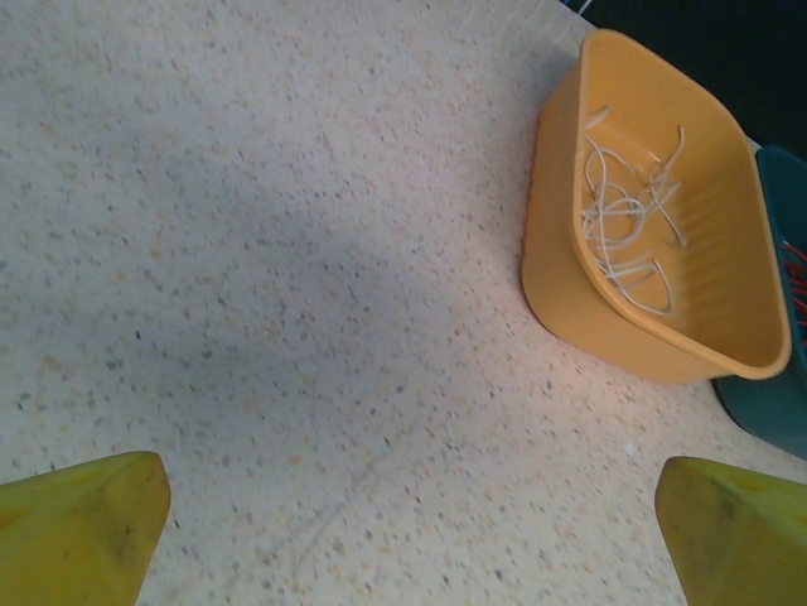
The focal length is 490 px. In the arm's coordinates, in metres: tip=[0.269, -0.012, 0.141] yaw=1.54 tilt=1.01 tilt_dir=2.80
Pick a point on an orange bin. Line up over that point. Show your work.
Orange bin: pixel (555, 254)
Going straight down, the gripper lands at: (270, 515)
Gap right in the picture ≈ 0.126 m
Gap up in the picture ≈ 0.132 m
Picture right, in the arm's axes = (cos(yaw), sin(yaw)) = (cos(1.54), sin(1.54)) = (0.031, 1.000)
Picture up, in the arm's axes = (-sin(yaw), cos(yaw)) = (-1.000, 0.031)
Move = gap right × picture right + gap up × picture up = 0.126 × (0.031, 1.000) + 0.132 × (-1.000, 0.031) = (-0.128, 0.130) m
Target = tip + move = (0.269, -0.012) + (-0.128, 0.130) = (0.141, 0.118) m
Distance to move = √((-0.128)² + 0.130²) = 0.182 m
Lined up before the move (within 0.02 m)? 0.182 ≥ 0.02, so no
